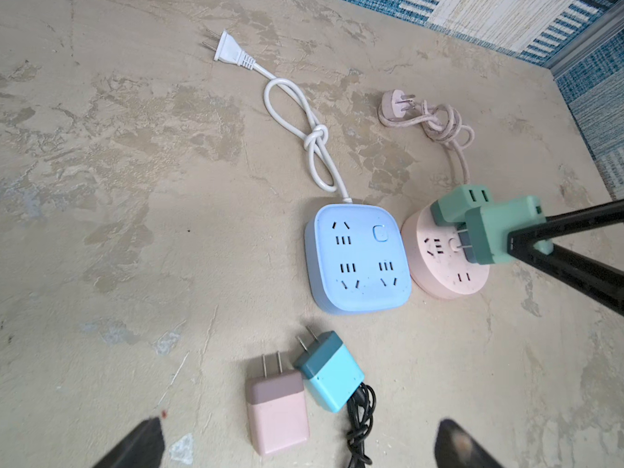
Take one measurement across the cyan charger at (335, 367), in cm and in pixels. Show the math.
True span ≈ 4.4 cm
Edge pixels: (307, 389), (352, 356)
Span in pixels = √((352 - 307)² + (389 - 356)²) = 56 px
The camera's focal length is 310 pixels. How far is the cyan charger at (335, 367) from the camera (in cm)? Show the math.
Distance from the camera = focal length × true span / span in pixels = 310 × 4.4 / 56 = 24.4 cm
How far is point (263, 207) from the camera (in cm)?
30.9
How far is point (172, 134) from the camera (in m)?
0.303
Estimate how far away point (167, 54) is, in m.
0.335
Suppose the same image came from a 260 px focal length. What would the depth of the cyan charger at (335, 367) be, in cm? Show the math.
Distance from the camera = focal length × true span / span in pixels = 260 × 4.4 / 56 = 20.4 cm
